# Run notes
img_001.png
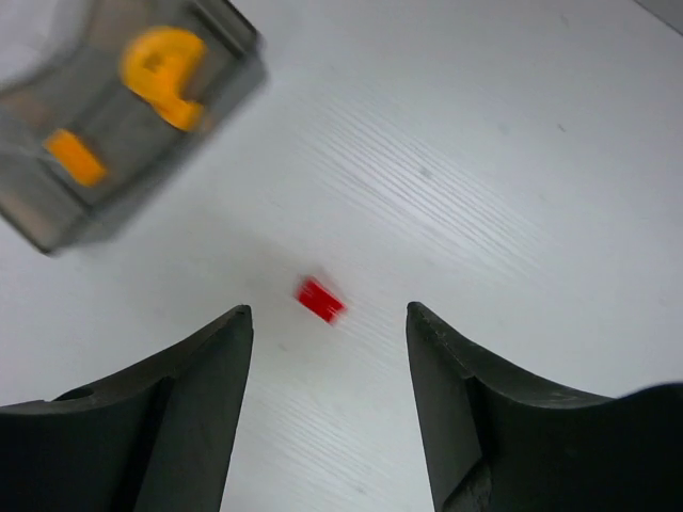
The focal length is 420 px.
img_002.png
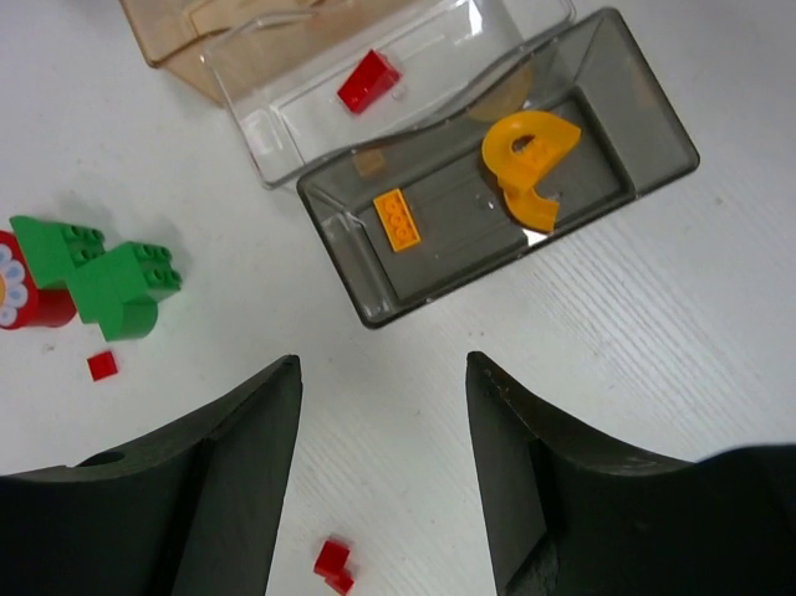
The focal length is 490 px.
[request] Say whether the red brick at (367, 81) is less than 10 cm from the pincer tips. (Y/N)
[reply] N
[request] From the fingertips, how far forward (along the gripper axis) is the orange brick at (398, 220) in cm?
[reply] 13.2 cm
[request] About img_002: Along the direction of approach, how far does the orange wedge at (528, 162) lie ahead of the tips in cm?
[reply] 13.9 cm
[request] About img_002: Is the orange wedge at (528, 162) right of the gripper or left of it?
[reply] Right
